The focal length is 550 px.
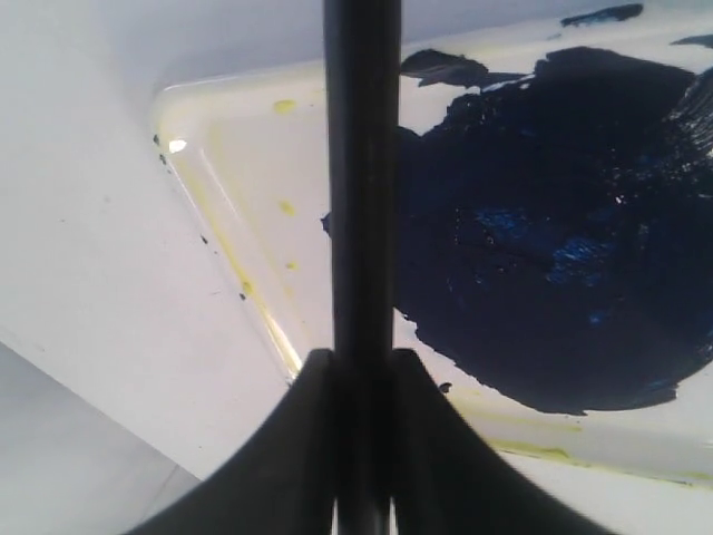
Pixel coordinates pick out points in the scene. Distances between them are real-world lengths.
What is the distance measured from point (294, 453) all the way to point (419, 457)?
1.7 cm

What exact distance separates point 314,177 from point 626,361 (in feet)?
0.432

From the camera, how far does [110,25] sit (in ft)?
0.632

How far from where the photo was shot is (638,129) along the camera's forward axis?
0.481 ft

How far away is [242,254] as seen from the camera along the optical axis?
0.240m

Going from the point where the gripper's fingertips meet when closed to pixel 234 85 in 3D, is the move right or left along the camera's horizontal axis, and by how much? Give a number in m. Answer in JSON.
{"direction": "left", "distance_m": 0.042}

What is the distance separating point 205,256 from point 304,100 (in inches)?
4.44

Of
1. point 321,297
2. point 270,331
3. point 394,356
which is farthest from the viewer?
point 270,331

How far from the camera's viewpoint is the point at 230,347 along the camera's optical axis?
31.0cm

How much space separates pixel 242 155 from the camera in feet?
0.677

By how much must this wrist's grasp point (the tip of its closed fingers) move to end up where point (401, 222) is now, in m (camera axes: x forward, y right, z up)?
(0.079, 0.015, 0.039)

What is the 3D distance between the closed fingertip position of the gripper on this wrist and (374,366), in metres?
0.025

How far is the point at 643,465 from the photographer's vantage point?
0.228m

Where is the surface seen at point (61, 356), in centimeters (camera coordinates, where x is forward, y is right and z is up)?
(41.5, -22.0, -8.5)

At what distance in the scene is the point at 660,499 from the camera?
0.831ft

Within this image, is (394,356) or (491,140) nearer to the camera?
(394,356)

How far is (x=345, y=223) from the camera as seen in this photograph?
86 mm

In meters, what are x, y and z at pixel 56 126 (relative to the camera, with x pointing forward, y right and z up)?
(0.239, -0.129, 0.050)

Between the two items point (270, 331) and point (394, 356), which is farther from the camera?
point (270, 331)

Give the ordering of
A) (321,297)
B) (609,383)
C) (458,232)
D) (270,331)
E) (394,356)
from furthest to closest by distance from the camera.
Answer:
(270,331) > (321,297) > (609,383) > (458,232) > (394,356)

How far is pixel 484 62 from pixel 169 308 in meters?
0.228

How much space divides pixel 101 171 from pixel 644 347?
23.2 cm

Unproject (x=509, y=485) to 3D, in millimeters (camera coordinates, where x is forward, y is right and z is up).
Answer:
(69, 19, -30)

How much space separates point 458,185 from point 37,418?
46.5 cm

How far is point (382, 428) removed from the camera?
0.100 m

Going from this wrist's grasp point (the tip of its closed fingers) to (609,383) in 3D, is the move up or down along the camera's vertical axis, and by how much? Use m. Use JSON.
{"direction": "down", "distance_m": 0.022}

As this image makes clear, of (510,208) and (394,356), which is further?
(510,208)
